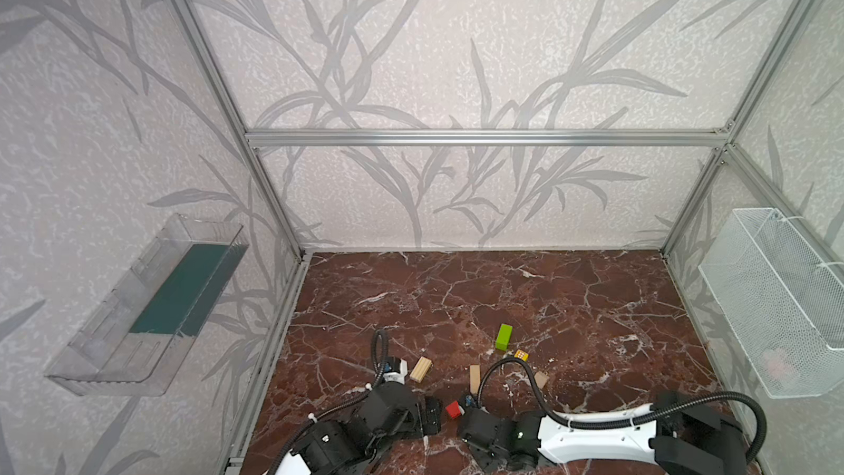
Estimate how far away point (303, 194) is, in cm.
111.7
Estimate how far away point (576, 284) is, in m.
1.166
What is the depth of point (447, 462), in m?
0.833
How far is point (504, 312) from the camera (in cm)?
109.6
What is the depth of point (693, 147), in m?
1.015
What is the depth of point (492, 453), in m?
0.710
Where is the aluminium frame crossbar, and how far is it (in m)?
(255, 137), 0.957 m
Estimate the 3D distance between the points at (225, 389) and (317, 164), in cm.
61.0
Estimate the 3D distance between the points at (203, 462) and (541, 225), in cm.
105.8
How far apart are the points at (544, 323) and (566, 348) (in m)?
0.093
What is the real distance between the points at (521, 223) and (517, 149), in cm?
25.5
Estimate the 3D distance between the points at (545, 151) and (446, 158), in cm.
26.3
